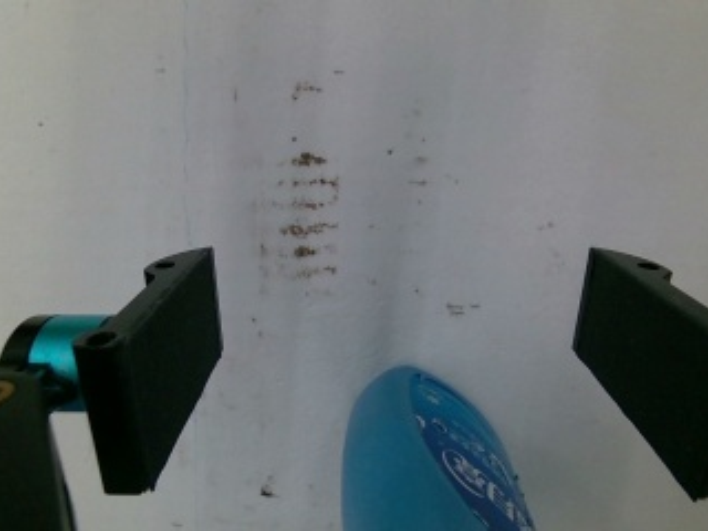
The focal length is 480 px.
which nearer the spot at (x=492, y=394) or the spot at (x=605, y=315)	spot at (x=605, y=315)
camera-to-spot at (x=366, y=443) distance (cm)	19
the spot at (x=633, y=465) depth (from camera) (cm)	24
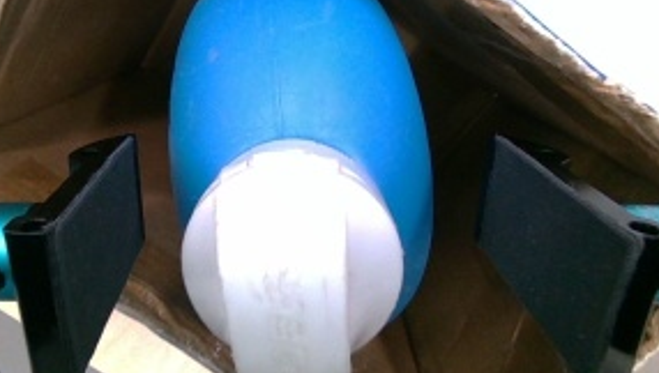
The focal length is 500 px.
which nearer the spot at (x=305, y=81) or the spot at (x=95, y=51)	spot at (x=305, y=81)
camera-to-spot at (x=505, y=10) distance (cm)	9
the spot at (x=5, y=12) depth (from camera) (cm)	9
